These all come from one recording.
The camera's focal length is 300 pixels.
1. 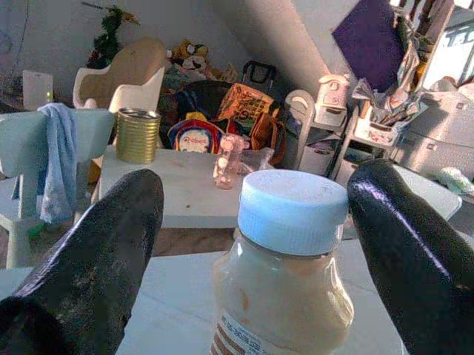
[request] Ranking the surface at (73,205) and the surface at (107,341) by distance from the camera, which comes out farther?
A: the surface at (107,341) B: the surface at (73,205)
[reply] B
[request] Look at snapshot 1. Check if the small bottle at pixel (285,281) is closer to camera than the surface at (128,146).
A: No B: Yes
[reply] B
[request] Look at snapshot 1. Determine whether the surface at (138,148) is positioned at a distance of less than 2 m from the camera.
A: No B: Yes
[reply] B
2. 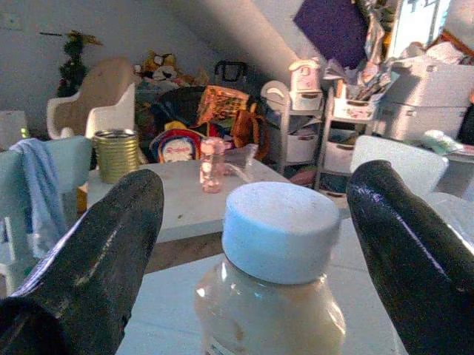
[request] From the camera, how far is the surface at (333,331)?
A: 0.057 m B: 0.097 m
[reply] B
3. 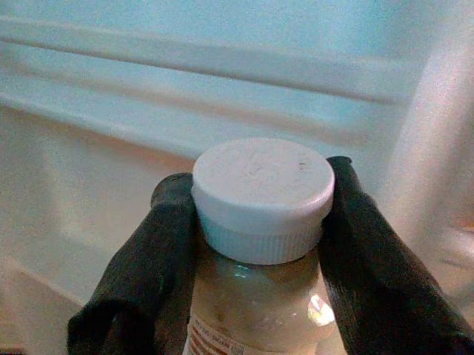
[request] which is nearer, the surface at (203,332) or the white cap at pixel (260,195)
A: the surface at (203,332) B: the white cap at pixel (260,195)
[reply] B
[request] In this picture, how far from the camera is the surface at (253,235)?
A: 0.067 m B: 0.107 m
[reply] A
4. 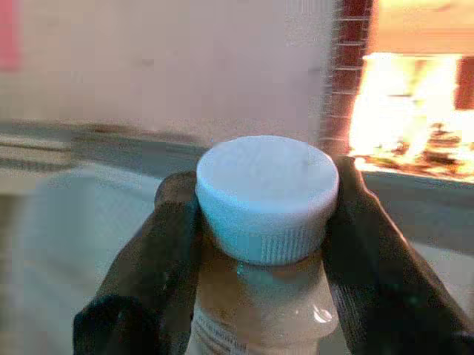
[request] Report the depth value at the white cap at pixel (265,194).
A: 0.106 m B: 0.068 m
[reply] B
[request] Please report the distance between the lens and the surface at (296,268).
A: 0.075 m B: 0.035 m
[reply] A
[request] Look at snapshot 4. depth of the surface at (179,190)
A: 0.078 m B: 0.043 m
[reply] A
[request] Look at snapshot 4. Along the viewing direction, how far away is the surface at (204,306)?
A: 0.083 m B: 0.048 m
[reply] A
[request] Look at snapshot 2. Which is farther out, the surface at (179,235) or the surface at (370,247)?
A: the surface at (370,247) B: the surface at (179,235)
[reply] B
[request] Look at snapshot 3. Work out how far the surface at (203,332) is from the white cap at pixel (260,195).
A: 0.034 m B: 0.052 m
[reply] B
